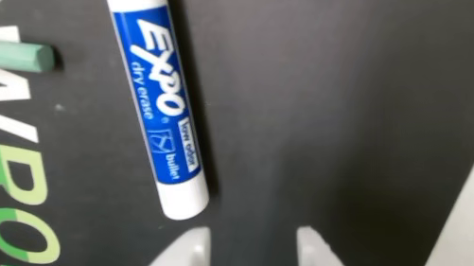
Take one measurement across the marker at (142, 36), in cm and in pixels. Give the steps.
Real size ≈ 1.6 cm
Opposite edges: (119, 43), (172, 29)
Apparent size = sqrt((172 - 119)^2 + (43 - 29)^2) = 55 px
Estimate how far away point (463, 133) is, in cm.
12.6
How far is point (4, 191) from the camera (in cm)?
15.1
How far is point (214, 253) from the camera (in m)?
0.160
